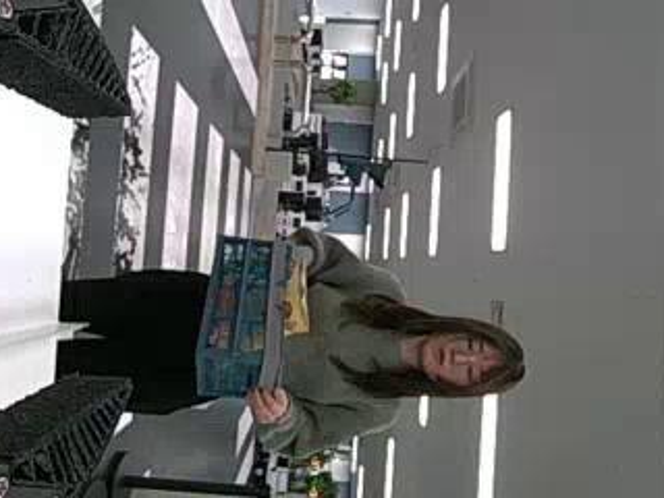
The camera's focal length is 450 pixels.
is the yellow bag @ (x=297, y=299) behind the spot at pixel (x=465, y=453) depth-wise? No.
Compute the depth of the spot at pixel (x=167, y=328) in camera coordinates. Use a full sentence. From where the picture was taken, the spot at pixel (x=167, y=328) is about 1.06 metres away.
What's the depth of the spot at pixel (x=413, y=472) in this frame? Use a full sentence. The range from the camera to the spot at pixel (x=413, y=472) is 6.68 metres.
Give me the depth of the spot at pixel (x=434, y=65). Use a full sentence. The distance from the camera to the spot at pixel (x=434, y=65) is 7.12 metres.
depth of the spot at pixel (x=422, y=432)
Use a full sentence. The distance from the camera to the spot at pixel (x=422, y=432) is 6.45 metres.
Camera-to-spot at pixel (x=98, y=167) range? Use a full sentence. The distance between the lens and the spot at pixel (x=98, y=167) is 2.08 metres.
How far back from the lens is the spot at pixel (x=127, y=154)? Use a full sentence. From where the picture was taken, the spot at pixel (x=127, y=154) is about 2.39 metres away.
